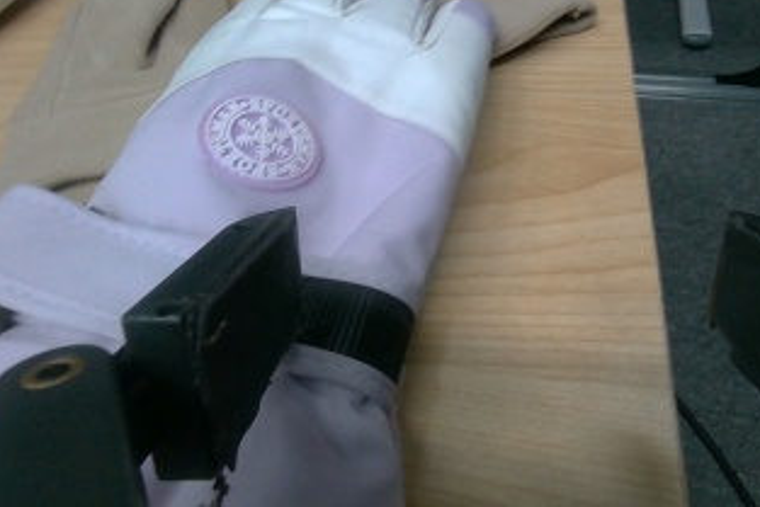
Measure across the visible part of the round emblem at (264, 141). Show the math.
Physical size ≈ 2.7 cm
Opposite edges: (202, 141), (314, 141)
Size in pixels = 314 - 202 = 112 px
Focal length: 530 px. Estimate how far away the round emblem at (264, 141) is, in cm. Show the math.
Depth = focal length * physical size / size in pixels = 530 * 2.7 / 112 = 12.8 cm
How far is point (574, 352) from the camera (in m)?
0.13
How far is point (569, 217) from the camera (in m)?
0.16
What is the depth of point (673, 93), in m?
1.18
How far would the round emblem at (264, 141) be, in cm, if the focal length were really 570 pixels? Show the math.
Depth = focal length * physical size / size in pixels = 570 * 2.7 / 112 = 13.7 cm
